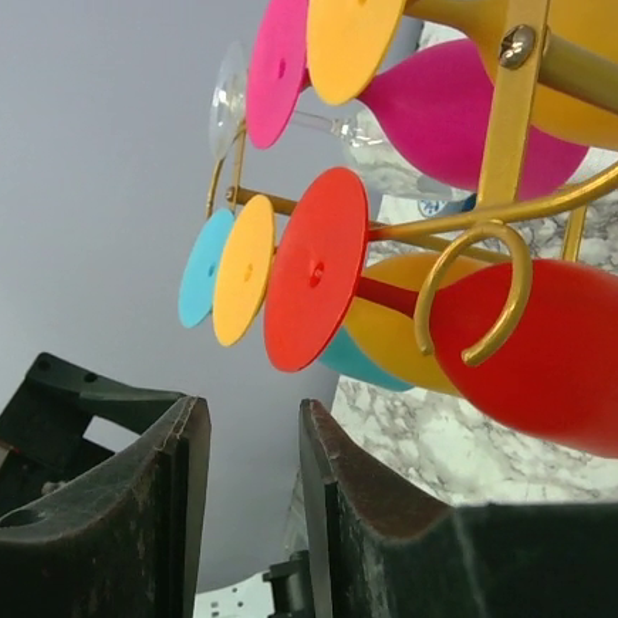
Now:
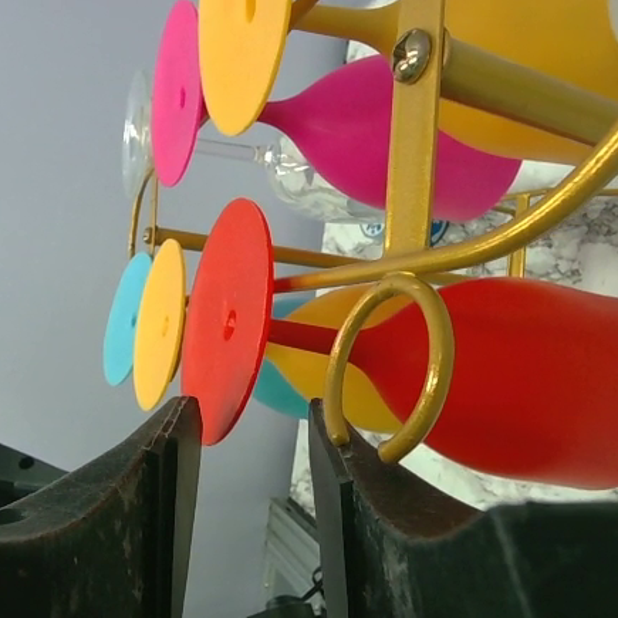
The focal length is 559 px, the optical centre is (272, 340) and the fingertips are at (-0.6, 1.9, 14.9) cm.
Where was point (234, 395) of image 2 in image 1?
[319, 333]
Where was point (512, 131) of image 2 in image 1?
[589, 112]
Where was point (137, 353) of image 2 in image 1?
[216, 297]
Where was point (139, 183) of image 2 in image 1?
[227, 146]
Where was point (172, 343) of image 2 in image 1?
[258, 287]
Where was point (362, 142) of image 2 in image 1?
[443, 122]
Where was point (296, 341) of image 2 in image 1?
[370, 295]
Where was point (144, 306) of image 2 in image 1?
[226, 256]
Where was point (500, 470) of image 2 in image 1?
[533, 430]
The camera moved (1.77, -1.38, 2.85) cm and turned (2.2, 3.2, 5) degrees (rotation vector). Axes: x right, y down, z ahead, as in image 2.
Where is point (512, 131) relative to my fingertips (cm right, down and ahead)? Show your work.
Match in image 1: (589, 112)
Lens distortion: small, but the shift is too small to rely on once the turn is undone
Depth by eye ≈ 21.6 cm
Right of the camera ≈ 9.4 cm
Down from the camera ≈ -8.2 cm
From the fingertips = (right, down, depth) - fingertips = (9.4, -8.2, 21.6) - (-0.6, 1.9, 14.9) = (10.0, -10.1, 6.7) cm
Would the fingertips close on that exact spot? no
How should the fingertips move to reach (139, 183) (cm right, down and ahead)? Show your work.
Match in image 1: (227, 146)
Lens distortion: small
Corrected for the turn = (227, 146) rotated by (-2.2, -3.2, -5) degrees = (180, 174)
Parallax in x = 180 - 139 = 41 px
Pixels from centre = 180 - 272 = -92 px
Depth = (focal length * move right - pixels from centre * move ahead) / parallax = (559 * 1.77 - (-92) * 2.85) / 41 = (989.43 - (-262.2)) / 41 = 1251.63 / 41 = 30.5 cm
Right of the camera = (x - centre x) * depth / focal length = (139 - 272) * 30.5 / 559 = -7.3 cm
Down from the camera = (y - centre y) * depth / focal length = (183 - 340) * 30.5 / 559 = -8.6 cm
From the fingertips = (right, down, depth) - fingertips = (-7.3, -8.6, 30.5) - (-0.6, 1.9, 14.9) = (-6.7, -10.5, 15.6) cm
Would the fingertips close on that exact spot? no
